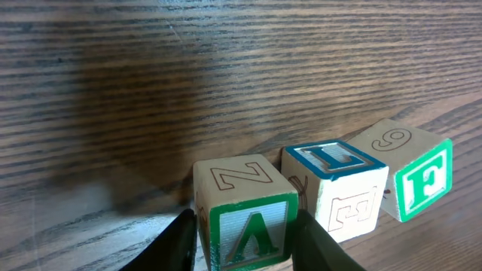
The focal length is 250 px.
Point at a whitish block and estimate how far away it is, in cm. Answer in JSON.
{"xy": [410, 149], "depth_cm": 9.9}
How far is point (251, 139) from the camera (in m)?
0.10
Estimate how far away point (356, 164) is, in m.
0.09
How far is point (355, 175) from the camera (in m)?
0.09
